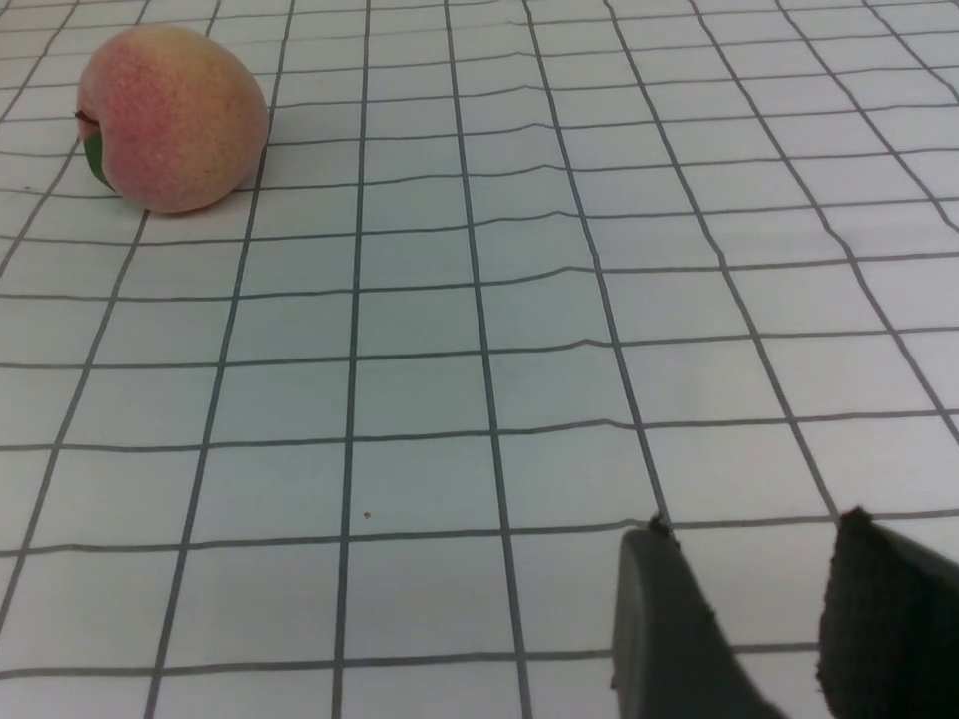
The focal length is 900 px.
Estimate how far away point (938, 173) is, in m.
0.39
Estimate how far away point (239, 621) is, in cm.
25.1
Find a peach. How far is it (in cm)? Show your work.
Position in the image: (172, 108)
Edges: (119, 194), (218, 45)
Apparent size = √((218 − 119)² + (194 − 45)²) = 179 px
Physical size ≈ 7.4 cm
Distance = focal length × physical size / apparent size = 900 × 7.4 / 179 = 37.2 cm
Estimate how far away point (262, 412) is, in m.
0.31
